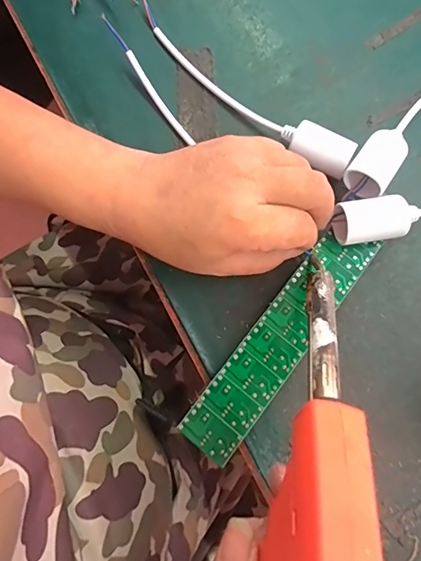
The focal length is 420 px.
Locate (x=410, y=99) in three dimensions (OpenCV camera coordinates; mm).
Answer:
(154, -139, 290)

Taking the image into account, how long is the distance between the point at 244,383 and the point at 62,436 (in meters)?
0.11

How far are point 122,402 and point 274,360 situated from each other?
0.386 feet

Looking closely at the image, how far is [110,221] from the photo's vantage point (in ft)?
0.83

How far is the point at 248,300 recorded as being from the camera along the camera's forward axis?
29.5 centimetres

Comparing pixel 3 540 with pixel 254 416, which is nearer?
pixel 3 540

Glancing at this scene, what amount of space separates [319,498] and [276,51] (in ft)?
0.97

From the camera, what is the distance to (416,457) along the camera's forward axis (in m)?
0.28

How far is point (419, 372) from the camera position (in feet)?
0.92

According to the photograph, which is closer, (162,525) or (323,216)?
(323,216)

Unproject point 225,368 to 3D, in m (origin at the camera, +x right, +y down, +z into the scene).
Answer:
(0.011, 0.054, 0.274)

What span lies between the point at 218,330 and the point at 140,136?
15.5cm

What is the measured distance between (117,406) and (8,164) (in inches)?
6.95

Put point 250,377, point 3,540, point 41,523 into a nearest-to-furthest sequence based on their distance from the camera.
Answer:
1. point 3,540
2. point 41,523
3. point 250,377

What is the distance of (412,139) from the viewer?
28.7 cm

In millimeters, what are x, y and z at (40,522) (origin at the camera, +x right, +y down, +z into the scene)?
(-73, 104, 209)

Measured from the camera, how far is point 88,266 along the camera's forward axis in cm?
43.6

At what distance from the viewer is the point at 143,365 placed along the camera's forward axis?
372 mm

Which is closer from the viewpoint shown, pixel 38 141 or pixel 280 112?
pixel 38 141

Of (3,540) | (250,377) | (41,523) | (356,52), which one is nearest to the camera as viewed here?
(3,540)

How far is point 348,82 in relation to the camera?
11.80 inches

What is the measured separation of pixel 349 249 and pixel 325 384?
109mm

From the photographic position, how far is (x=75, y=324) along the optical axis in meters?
0.34
